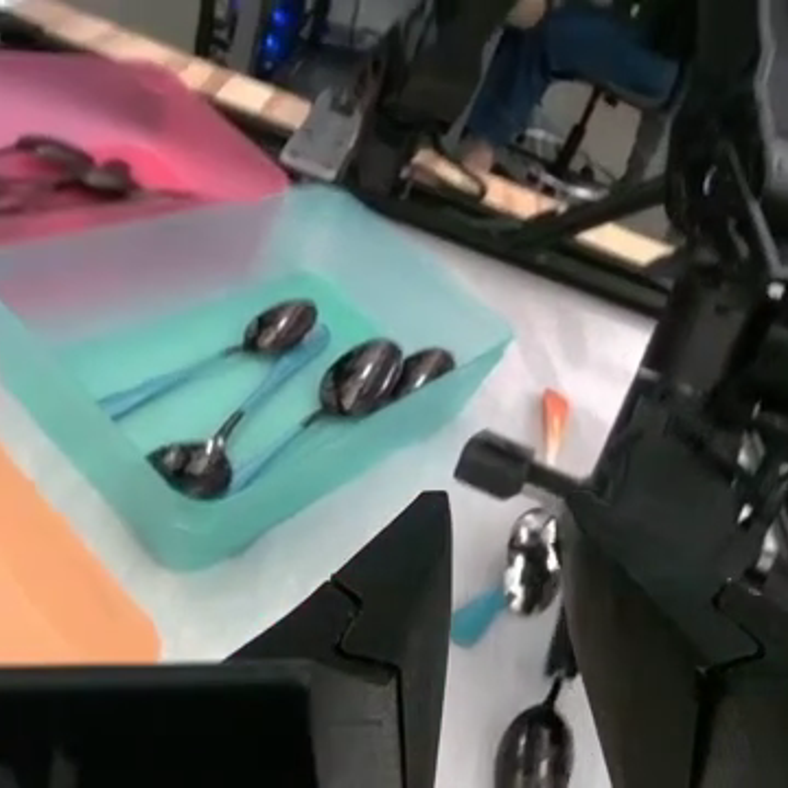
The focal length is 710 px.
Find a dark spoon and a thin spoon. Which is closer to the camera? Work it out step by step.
Dark spoon: pixel (537, 740), depth ≈ 30.5 cm
Thin spoon: pixel (193, 462), depth ≈ 35.6 cm
Compare the depths: 30.5 < 35.6
Closer to the camera: dark spoon
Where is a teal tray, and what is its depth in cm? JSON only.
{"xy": [114, 303], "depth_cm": 41.2}
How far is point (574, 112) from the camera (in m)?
2.921
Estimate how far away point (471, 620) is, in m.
0.366
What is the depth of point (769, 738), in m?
0.051
